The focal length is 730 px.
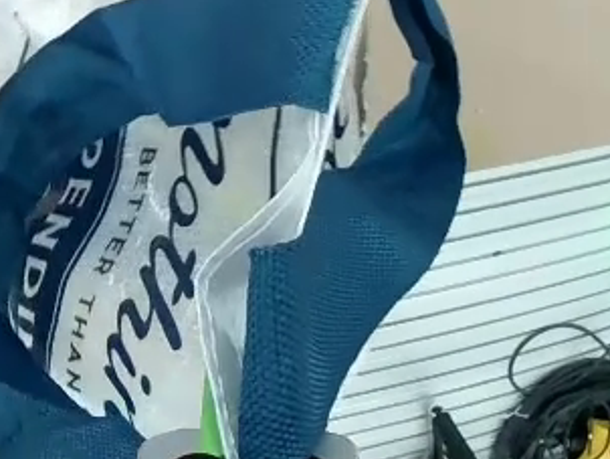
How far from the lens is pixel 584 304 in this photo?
0.856 metres

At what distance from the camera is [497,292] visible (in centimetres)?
81.6

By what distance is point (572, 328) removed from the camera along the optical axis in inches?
34.25

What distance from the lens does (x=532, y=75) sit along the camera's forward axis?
54.1 cm

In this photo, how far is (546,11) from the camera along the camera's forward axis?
20.43 inches

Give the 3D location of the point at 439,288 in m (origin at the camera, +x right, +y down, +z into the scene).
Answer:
(0.148, 0.065, 0.795)

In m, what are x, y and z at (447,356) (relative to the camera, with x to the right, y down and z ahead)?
(0.169, 0.152, 0.848)

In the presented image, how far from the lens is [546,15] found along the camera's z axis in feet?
1.706

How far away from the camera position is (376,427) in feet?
2.890

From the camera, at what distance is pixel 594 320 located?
873mm

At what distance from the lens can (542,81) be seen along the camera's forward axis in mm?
545

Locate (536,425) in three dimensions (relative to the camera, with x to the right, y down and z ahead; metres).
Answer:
(0.303, 0.259, 0.907)
